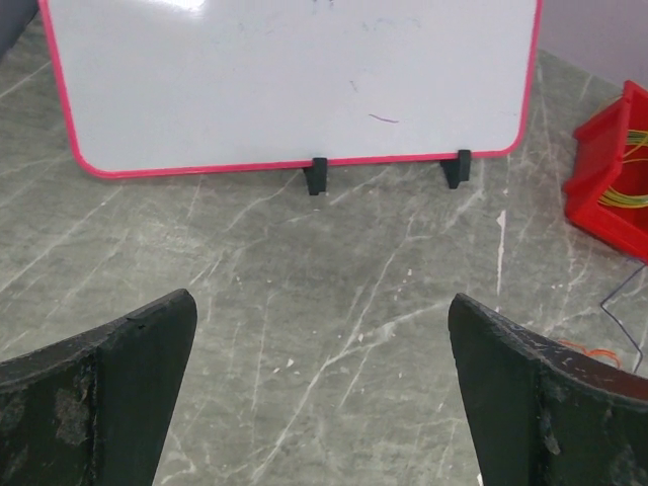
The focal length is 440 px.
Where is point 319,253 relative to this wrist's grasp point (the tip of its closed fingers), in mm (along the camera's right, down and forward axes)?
(-3, -9, 257)

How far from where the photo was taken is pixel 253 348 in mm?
363

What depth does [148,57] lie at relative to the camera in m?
0.34

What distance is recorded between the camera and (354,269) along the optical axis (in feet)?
1.35

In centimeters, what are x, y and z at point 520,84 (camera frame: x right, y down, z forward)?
(19.5, -15.7, 42.5)

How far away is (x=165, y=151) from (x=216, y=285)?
0.394 ft

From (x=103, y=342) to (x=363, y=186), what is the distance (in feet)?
1.20

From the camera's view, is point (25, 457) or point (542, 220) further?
point (542, 220)

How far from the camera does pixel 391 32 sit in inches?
14.97

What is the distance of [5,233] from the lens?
0.34m

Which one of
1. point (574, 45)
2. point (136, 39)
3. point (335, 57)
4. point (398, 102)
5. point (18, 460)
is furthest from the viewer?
point (574, 45)

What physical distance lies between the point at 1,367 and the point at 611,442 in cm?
10.4

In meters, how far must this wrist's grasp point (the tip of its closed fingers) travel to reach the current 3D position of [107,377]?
0.07

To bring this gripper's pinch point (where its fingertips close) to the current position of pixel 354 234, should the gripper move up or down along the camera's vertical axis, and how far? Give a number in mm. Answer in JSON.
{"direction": "up", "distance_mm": 27}

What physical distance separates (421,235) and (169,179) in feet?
0.81

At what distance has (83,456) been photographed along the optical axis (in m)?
0.09

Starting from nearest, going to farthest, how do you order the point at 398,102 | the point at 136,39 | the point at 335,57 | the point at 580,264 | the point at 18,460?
1. the point at 18,460
2. the point at 136,39
3. the point at 335,57
4. the point at 398,102
5. the point at 580,264

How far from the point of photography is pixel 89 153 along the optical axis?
0.36 metres

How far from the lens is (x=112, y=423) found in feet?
0.31

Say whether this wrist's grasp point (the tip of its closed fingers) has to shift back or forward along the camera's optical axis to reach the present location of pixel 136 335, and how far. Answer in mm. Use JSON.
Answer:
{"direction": "back", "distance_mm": 43}

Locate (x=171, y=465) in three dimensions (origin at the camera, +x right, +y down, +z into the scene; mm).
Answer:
(-112, 163, 322)

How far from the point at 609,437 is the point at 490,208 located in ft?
1.47

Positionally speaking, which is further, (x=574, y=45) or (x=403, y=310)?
(x=574, y=45)

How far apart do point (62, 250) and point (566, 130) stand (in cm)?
58.0

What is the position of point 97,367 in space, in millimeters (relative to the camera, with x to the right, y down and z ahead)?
(-46, 25, 90)

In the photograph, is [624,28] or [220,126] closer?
[220,126]

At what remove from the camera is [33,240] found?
34.5 cm
